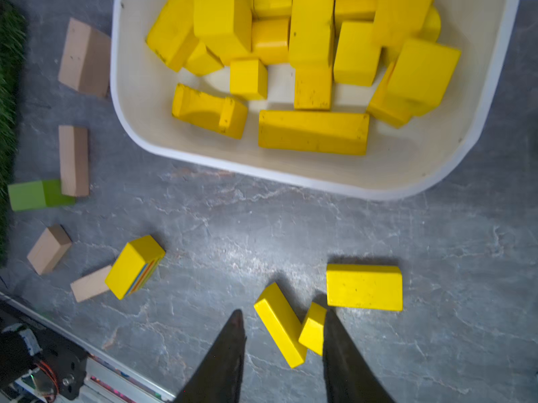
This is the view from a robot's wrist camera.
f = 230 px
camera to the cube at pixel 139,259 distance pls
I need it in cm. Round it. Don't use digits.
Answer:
twenty-three centimetres
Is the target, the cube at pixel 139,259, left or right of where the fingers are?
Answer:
left
